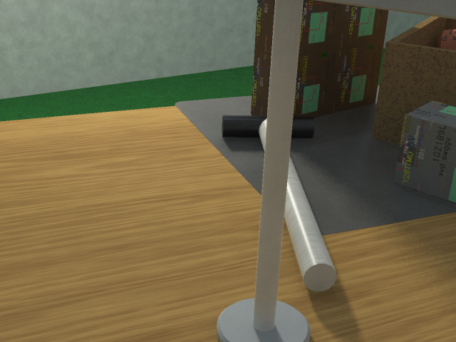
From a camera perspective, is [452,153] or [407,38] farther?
[407,38]

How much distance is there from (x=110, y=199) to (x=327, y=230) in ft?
0.675

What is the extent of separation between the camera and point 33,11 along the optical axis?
3.057m

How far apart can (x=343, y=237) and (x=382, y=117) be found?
0.259 metres

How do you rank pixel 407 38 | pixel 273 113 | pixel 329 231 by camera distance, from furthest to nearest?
1. pixel 407 38
2. pixel 329 231
3. pixel 273 113

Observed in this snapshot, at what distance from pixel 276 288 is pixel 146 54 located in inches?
127.88

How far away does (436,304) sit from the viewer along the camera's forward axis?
1.447 feet

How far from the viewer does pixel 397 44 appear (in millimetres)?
696

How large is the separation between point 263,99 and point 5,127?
0.326 meters

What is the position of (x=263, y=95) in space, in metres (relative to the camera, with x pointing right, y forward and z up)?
(0.047, 0.785, 0.099)

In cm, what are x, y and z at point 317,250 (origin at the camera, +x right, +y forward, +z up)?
(6.8, 45.4, -6.0)

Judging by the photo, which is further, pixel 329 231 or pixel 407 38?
pixel 407 38

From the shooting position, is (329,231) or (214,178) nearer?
(329,231)

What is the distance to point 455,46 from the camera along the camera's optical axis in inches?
33.37

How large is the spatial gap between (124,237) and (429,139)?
310 millimetres

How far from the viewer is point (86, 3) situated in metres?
3.194

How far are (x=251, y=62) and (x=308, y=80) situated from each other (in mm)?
3230

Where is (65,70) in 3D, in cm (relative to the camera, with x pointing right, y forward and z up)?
(-88.0, 326.5, 54.3)

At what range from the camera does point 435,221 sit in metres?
0.559

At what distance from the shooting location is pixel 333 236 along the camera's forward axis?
0.526m

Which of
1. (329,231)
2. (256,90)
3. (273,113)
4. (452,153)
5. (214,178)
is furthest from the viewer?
(256,90)

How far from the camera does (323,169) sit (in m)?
0.658

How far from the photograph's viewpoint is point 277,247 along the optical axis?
0.369m
